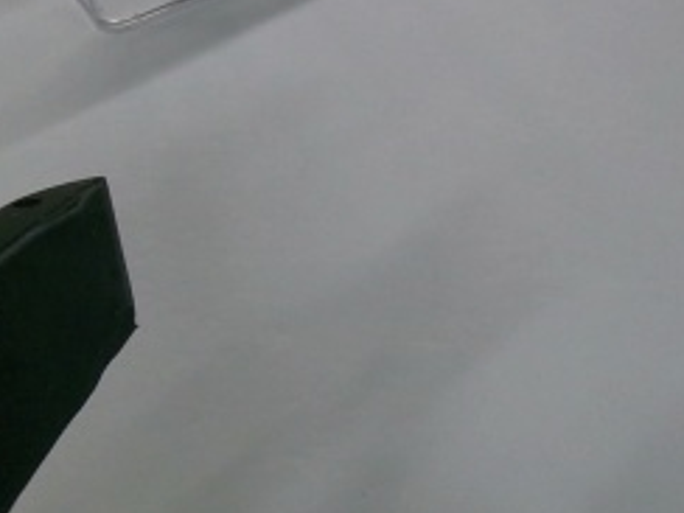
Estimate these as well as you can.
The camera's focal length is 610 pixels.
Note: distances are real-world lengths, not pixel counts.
**Any idea how far the spot at pixel (26,388) is from the spot at pixel (110,264)?**
~22 mm

**Any idea how far the spot at pixel (135,130) is from the spot at pixel (595,323)?**
~161 mm

**Any idea how far the spot at pixel (542,183) is from the spot at pixel (505,267)?**
~37 mm

